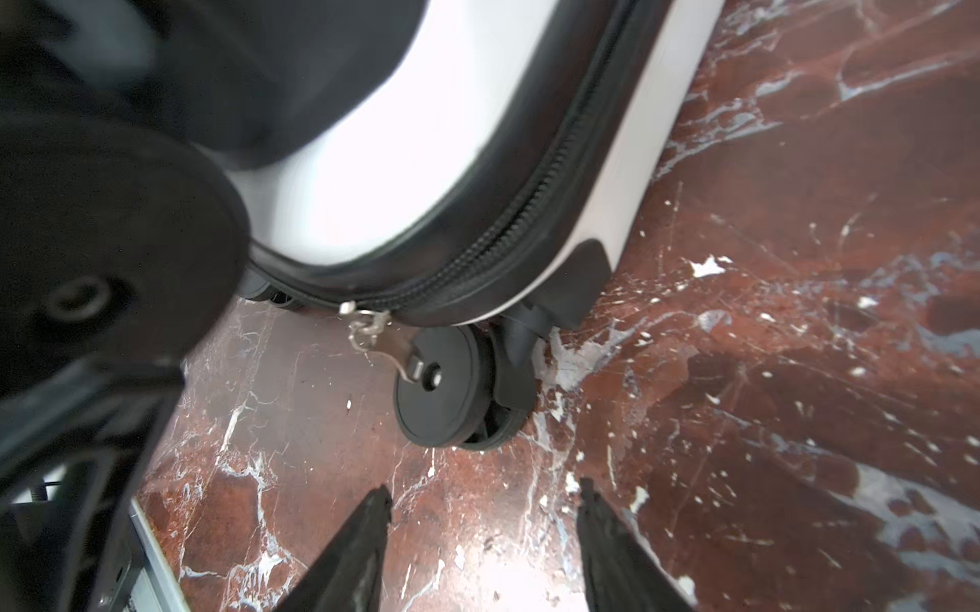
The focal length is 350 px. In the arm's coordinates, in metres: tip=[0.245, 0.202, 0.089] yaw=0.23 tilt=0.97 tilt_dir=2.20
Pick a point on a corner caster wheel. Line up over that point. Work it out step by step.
Corner caster wheel: at (467, 404)
Where the gripper would land: (561, 487)
Error right in the image ≈ -0.021 m
Error up in the image ≈ 0.032 m
Image right, in the arm's axes = (cos(yaw), sin(yaw)) = (cos(0.23), sin(0.23)) = (0.974, 0.228)
Image up, in the arm's axes = (-sin(yaw), cos(yaw)) = (-0.228, 0.974)
Move = error right × image right + error up × image up = -0.021 × (0.974, 0.228) + 0.032 × (-0.228, 0.974) = (-0.028, 0.026) m
Goal = tip + move = (0.245, 0.202) + (-0.028, 0.026) = (0.217, 0.228) m
Distance to move = √((-0.028)² + 0.026²) = 0.038 m
Lined up already (within 0.02 m)? 0.038 ≥ 0.02, so no
